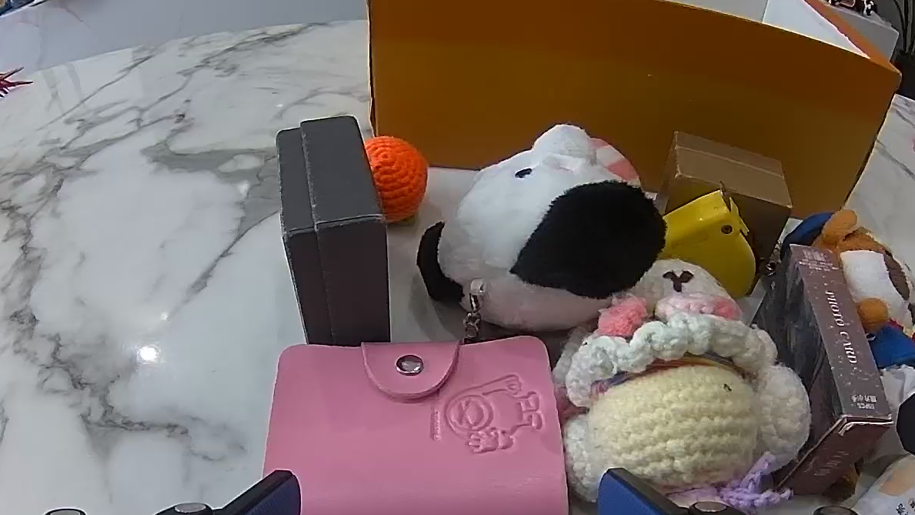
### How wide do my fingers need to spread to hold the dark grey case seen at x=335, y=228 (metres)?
Roughly 0.03 m.

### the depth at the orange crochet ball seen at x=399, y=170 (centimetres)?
Roughly 25 cm.

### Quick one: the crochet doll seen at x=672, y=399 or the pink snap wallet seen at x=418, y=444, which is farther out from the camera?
The pink snap wallet.

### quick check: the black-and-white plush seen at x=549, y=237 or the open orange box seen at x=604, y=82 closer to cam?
The black-and-white plush.

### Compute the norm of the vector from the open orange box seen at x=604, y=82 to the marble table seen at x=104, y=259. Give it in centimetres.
Roughly 28 cm.

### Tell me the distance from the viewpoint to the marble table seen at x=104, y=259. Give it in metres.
Roughly 0.27 m.

